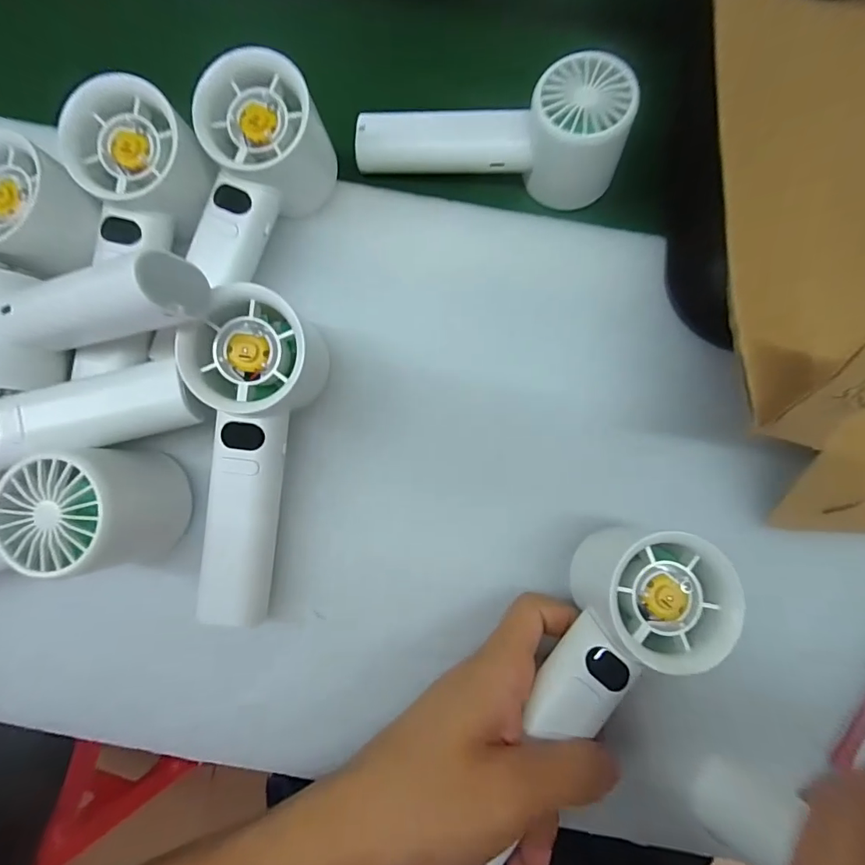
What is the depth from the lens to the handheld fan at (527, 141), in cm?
26.0
